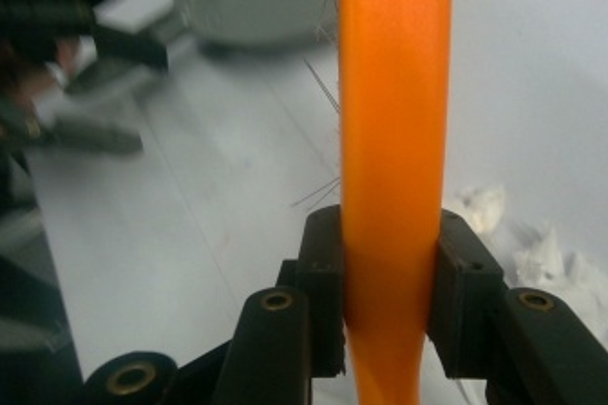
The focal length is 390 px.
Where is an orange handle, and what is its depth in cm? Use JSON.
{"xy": [393, 31], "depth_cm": 7.6}
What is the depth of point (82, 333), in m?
0.251
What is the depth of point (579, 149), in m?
0.214
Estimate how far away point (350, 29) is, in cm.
7.7
